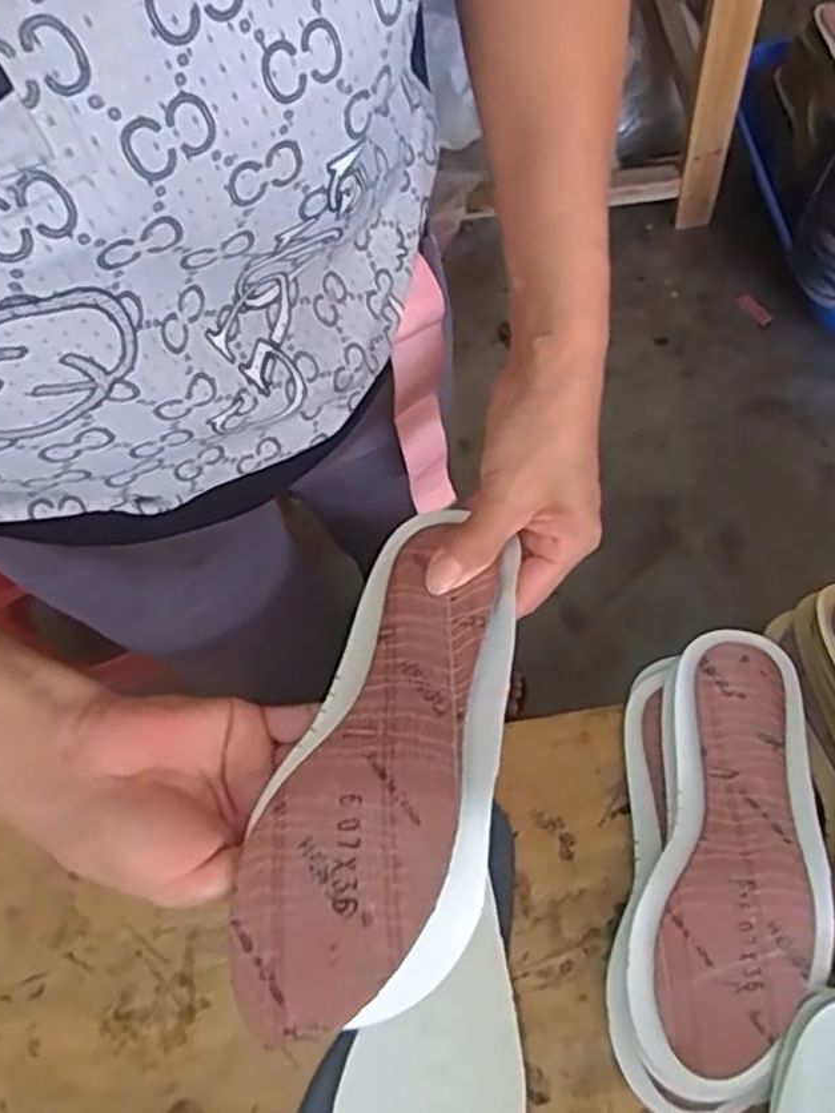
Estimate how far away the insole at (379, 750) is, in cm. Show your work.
Endpoints: (410, 520), (348, 1028)
Real span ≈ 21.5 cm
Span in pixels = √((410 - 348)² + (1028 - 520)²) = 512 px
Focal length ≈ 810 px
Distance = focal length × real span / span in pixels = 810 × 21.5 / 512 = 34.0 cm
